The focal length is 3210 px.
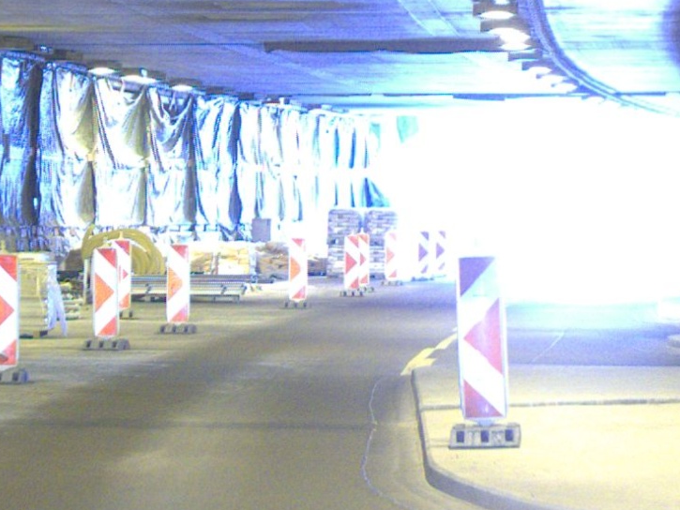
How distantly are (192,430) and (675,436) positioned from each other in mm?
4083

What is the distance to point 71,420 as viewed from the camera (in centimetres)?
2409

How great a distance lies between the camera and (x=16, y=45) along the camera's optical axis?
53503mm

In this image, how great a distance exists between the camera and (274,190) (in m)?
79.9

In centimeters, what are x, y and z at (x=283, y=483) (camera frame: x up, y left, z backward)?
(-134, 33, -1898)

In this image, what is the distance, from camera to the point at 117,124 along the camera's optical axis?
63.2 meters

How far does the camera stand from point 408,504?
17.5 m

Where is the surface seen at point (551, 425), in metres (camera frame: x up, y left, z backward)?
(-1.16, -1.44, -22.09)

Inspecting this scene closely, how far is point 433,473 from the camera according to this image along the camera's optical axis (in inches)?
767

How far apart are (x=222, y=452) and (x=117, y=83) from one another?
140 feet

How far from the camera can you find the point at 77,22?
50.0 metres

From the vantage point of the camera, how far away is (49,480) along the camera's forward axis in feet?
61.9

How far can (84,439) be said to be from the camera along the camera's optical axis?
2213 centimetres

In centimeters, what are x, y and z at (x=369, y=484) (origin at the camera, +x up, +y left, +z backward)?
(-134, -17, -1891)

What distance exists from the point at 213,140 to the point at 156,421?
49.1 m

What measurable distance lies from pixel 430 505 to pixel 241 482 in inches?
71.3
